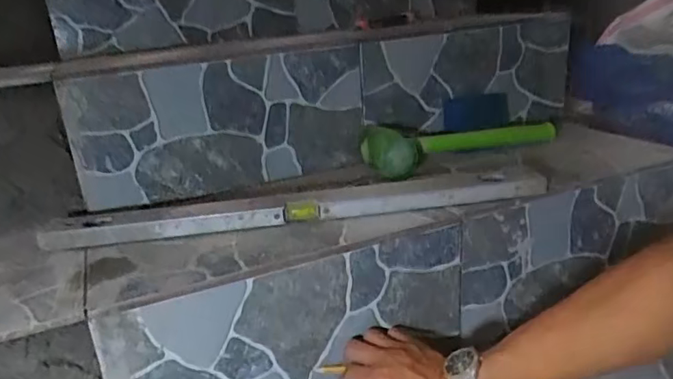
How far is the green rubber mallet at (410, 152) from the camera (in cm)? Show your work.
Edge pixels: (360, 142), (555, 137)
Physical span: about 28.7 cm
Span in the image = sqrt((555 - 360)^2 + (142 - 137)^2) = 195 px
Focal length: about 540 px
Distance from the camera = focal length * physical span / span in the image = 540 * 28.7 / 195 = 79.5 cm
